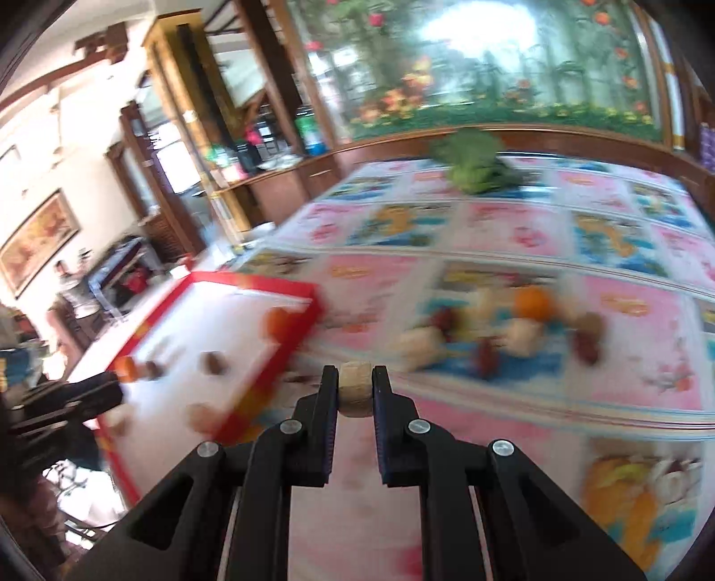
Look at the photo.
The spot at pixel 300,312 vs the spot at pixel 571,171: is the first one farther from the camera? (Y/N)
N.
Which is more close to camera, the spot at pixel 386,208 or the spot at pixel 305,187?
The spot at pixel 386,208.
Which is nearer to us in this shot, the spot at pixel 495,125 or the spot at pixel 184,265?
The spot at pixel 495,125.
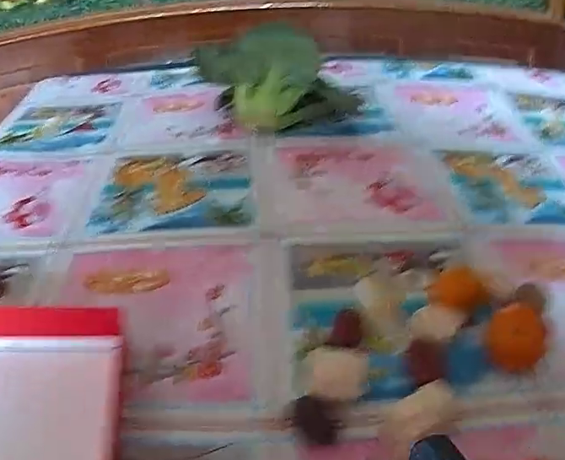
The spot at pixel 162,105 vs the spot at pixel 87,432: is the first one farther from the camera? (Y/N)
Y.
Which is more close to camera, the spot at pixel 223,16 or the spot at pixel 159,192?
The spot at pixel 159,192.
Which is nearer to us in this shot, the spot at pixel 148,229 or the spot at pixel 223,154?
The spot at pixel 148,229.
